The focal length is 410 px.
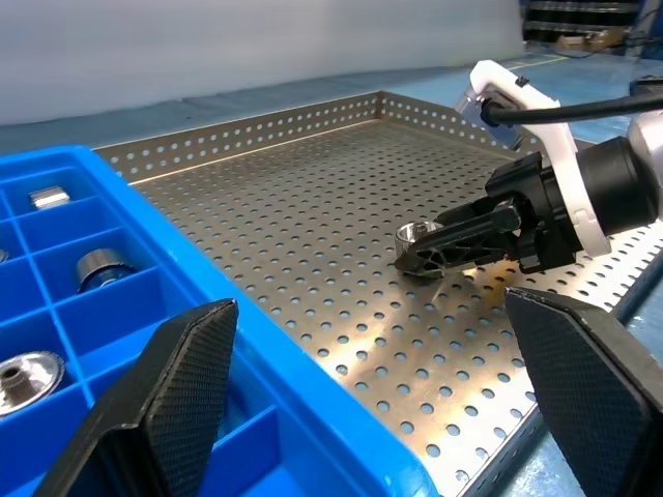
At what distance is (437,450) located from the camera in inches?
7.34

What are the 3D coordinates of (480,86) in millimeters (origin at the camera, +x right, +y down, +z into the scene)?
(86, -97, 235)

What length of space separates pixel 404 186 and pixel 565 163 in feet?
0.71

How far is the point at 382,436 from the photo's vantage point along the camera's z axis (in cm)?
12.7

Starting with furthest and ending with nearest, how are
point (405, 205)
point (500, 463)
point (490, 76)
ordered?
point (405, 205), point (490, 76), point (500, 463)

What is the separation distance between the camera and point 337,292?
27.7 centimetres

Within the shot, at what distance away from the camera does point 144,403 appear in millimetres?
62

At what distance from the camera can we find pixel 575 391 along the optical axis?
76 millimetres

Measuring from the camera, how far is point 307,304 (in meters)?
0.27

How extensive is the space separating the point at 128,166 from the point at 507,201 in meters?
0.38

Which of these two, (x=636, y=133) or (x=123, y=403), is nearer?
(x=123, y=403)

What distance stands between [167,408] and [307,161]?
1.444 ft

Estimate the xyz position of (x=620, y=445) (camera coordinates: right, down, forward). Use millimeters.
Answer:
(46, 31, 64)

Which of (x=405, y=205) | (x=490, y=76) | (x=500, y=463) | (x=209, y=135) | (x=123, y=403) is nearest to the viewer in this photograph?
(x=123, y=403)

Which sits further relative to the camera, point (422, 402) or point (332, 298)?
point (332, 298)

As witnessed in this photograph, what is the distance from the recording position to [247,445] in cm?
15.4

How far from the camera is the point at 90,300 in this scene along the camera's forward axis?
21.8 cm

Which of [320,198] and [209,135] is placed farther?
[209,135]

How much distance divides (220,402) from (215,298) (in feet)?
0.32

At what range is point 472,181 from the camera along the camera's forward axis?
17.25 inches

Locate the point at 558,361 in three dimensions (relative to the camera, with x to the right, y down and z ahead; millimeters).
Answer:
(46, 22, 81)

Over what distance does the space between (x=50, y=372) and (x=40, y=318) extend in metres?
0.03

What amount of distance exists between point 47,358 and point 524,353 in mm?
214
